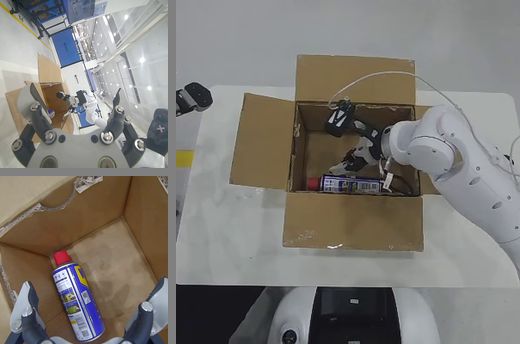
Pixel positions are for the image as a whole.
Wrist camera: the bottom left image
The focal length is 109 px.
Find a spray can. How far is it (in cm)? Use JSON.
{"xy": [78, 299], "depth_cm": 21.1}
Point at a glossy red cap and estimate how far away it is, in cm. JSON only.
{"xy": [61, 258], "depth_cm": 23.5}
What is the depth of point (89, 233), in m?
0.273
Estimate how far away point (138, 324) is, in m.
0.074
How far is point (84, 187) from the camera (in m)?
0.130
